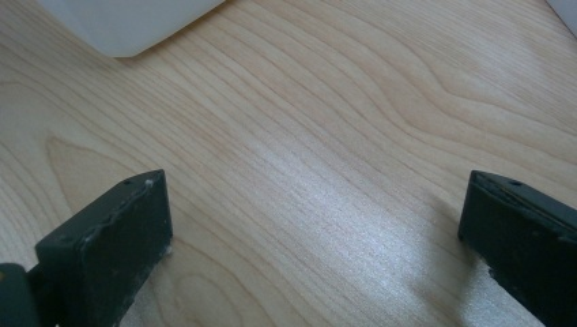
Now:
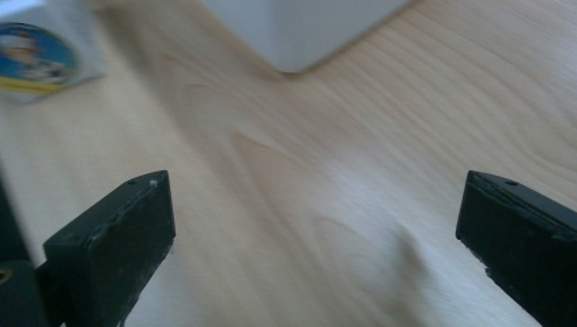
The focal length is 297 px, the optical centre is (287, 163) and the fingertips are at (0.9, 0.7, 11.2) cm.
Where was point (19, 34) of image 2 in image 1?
out of view
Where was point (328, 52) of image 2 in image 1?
[169, 29]
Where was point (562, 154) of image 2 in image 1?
[433, 121]
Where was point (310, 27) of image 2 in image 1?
out of view
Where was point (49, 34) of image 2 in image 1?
out of view
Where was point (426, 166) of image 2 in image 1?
[283, 151]
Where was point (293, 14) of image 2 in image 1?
out of view
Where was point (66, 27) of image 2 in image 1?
out of view
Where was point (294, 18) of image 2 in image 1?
out of view
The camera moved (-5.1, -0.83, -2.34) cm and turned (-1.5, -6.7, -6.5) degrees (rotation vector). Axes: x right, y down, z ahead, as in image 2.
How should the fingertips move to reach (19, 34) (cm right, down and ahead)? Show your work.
Match in image 1: out of view, so can't triangulate
Depth by eye ~ 13.5 cm
Right of the camera = (x - centre x) * depth / focal length = (19 - 287) * 13.5 / 297 = -12.2 cm
Down from the camera = (y - centre y) * depth / focal length = (34 - 163) * 13.5 / 297 = -5.9 cm
Offset = (right, down, depth) - fingertips = (-12.2, -5.9, 13.5) - (0.9, 0.7, 11.2) = (-13.1, -6.6, 2.3) cm
Between the fingers? no
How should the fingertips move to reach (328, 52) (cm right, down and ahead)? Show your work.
Match in image 1: (169, 29)
Lens distortion: small
Corrected for the turn = (169, 29) rotated by (1.5, 6.7, 6.5) degrees = (222, 14)
Shift in x = 222 - 328 = -106 px
Pixels from centre = 222 - 287 = -65 px
Depth = (focal length * move right - pixels from centre * move ahead) / shift = (297 * (-5.1) - (-65) * (-2.34)) / (-106) = (-1514.7 - 152.1) / (-106) = -1666.8 / (-106) = 15.7 cm
Right of the camera = (x - centre x) * depth / focal length = (328 - 287) * 15.7 / 297 = 2.2 cm
Down from the camera = (y - centre y) * depth / focal length = (52 - 163) * 15.7 / 297 = -5.9 cm
Offset = (right, down, depth) - fingertips = (2.2, -5.9, 15.7) - (0.9, 0.7, 11.2) = (1.3, -6.6, 4.5) cm
Between the fingers? no
